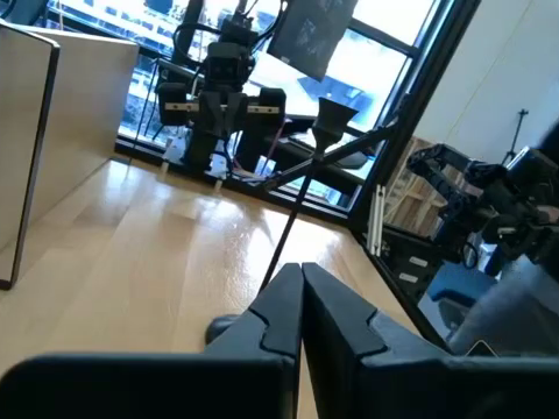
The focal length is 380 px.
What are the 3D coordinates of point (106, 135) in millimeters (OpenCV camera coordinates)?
(-267, -114, 568)

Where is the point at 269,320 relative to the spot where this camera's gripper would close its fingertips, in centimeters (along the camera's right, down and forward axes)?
(-0.7, 0.0, -4.1)

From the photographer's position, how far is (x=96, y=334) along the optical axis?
0.966ft

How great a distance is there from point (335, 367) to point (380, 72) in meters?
3.919

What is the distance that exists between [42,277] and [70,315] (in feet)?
0.180

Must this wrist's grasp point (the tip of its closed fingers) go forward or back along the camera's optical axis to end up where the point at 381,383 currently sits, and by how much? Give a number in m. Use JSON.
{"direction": "back", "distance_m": 0.060}

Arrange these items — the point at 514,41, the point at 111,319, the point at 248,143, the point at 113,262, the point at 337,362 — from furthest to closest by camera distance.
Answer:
the point at 514,41 → the point at 248,143 → the point at 113,262 → the point at 111,319 → the point at 337,362

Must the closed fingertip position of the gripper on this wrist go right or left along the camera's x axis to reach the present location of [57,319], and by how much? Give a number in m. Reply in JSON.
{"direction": "left", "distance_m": 0.184}

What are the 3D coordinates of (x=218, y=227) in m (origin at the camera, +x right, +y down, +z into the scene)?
(-0.094, 0.028, 0.573)

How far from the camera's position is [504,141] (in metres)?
3.508

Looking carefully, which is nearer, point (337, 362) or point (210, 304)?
point (337, 362)

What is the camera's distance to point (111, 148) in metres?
0.633

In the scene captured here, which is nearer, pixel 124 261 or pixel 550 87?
pixel 124 261

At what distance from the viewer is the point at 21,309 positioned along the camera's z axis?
28.7 cm

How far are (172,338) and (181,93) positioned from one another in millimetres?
360

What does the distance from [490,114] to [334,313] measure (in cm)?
394.9

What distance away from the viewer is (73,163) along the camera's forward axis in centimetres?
45.9

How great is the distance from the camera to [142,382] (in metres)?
0.034

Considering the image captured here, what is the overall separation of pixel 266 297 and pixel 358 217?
753 mm

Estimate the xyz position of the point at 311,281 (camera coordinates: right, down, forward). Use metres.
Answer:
(0.007, 0.017, 0.090)

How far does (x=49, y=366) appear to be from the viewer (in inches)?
1.32

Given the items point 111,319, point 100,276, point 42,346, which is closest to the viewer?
point 42,346

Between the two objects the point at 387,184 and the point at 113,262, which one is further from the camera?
the point at 387,184

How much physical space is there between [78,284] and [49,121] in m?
0.154

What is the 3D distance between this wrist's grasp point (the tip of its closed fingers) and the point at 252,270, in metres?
0.390

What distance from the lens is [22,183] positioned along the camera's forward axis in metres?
0.328

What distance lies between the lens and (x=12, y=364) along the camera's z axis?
0.243m
